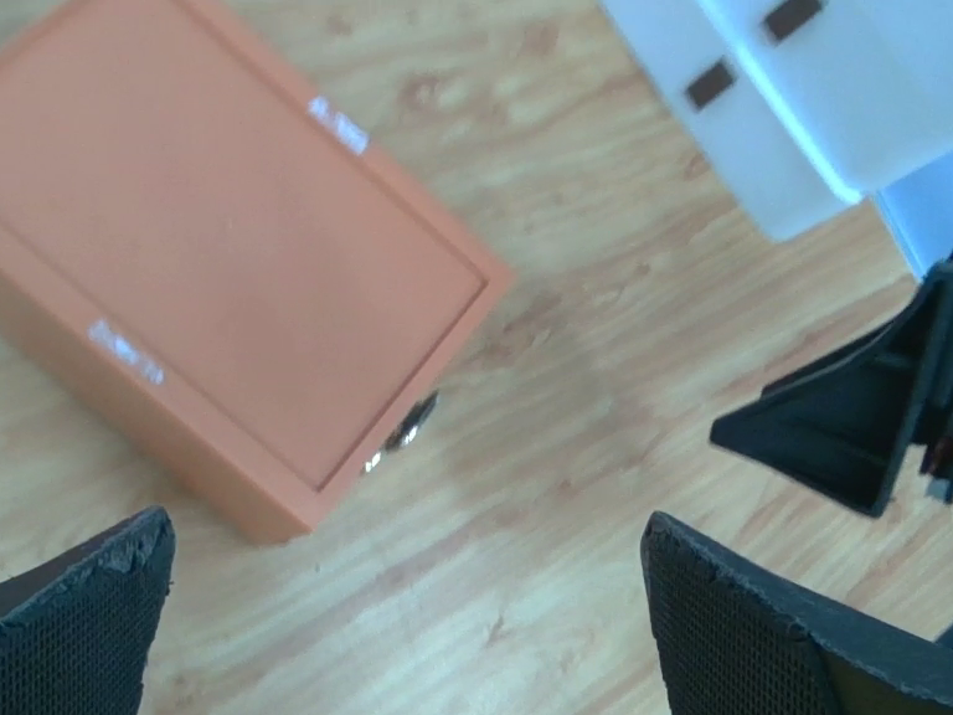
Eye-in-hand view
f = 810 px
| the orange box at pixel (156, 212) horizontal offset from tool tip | left by 10.9cm |
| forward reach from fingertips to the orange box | 21.0cm |
